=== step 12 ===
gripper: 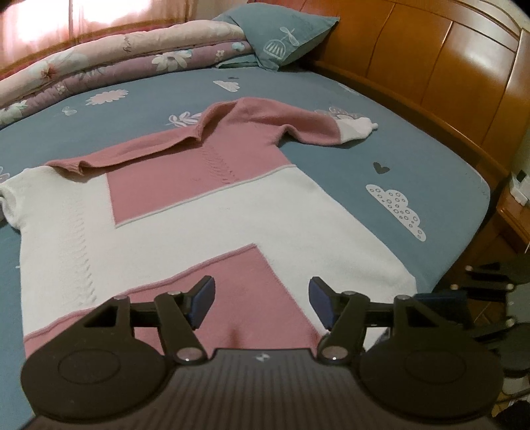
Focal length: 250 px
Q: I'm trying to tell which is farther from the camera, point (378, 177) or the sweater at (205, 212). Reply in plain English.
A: Looks like point (378, 177).
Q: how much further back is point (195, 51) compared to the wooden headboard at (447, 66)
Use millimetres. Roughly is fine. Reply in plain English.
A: Estimated 304 mm.
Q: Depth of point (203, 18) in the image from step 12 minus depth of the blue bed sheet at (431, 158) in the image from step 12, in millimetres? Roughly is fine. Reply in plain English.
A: by 1232 mm
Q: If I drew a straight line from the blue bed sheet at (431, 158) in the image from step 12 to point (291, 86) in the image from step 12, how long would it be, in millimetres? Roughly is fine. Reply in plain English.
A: Somewhere around 510 mm.
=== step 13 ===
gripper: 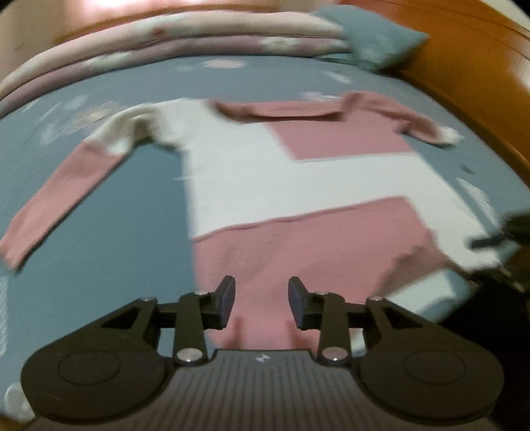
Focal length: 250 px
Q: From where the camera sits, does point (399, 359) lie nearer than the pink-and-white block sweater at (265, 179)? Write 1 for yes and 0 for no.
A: 1
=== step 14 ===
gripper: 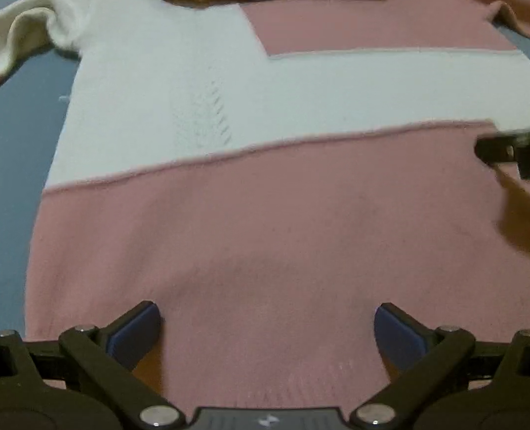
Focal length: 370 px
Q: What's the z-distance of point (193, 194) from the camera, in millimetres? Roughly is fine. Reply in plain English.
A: Its depth is about 182 mm.
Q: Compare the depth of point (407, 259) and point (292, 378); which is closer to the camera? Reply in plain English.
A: Point (292, 378) is the nearer one.
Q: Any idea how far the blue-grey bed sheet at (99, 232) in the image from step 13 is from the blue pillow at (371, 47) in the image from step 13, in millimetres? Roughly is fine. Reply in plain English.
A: About 1215 mm apart.
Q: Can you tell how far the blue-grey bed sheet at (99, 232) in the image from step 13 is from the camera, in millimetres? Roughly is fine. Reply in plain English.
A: It's 234 mm away.
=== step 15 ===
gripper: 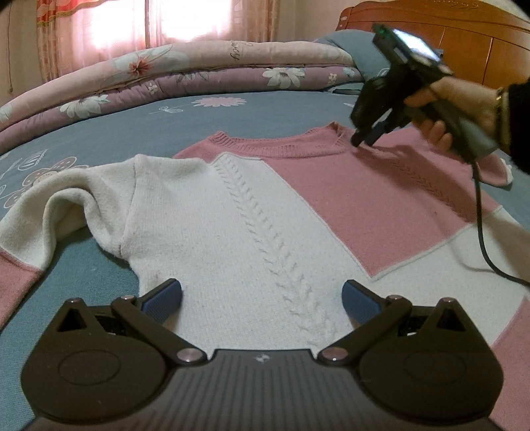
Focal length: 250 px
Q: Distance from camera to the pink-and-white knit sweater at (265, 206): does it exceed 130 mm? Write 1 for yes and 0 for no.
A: 1
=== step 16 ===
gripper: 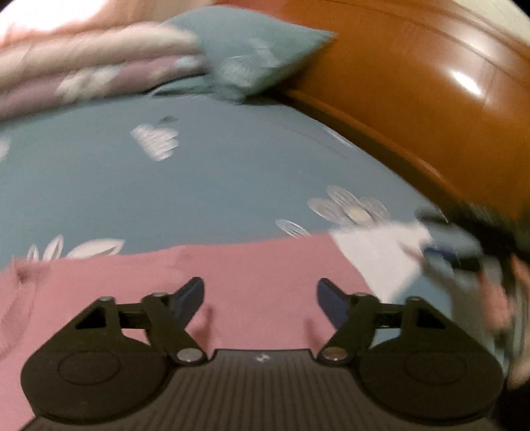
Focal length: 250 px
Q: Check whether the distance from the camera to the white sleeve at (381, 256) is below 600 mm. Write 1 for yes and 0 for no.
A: 1
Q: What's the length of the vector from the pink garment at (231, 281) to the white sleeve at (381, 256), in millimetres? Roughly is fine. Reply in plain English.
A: I get 209 mm.
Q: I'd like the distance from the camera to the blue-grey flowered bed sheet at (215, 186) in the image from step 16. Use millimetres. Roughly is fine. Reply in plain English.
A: The depth is 334 mm.
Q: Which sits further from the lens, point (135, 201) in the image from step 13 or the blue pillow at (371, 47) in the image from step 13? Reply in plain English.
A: The blue pillow at (371, 47) in the image from step 13, by depth.
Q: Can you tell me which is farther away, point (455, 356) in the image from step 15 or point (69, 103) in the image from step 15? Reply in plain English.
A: That would be point (69, 103) in the image from step 15.
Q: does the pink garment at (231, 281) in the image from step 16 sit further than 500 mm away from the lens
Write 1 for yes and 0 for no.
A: 0
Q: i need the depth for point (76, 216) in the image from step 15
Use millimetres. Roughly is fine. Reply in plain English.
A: That's 171 mm.
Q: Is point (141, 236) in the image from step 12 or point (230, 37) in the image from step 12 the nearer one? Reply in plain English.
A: The nearer one is point (141, 236) in the image from step 12.
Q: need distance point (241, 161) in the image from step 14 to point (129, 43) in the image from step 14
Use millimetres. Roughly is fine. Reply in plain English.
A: I'd say 176 mm.
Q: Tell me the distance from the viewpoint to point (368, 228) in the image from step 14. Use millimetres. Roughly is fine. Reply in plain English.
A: 172 mm or so.
